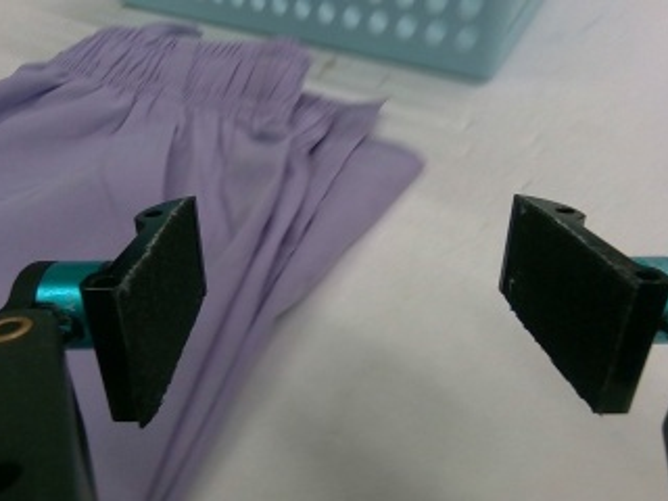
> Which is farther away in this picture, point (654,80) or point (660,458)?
point (654,80)
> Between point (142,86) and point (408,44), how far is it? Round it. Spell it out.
thirteen centimetres
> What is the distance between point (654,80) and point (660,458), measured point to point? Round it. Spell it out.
seventeen centimetres
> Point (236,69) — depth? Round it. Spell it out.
twenty centimetres
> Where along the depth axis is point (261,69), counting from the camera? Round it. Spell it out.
twenty centimetres
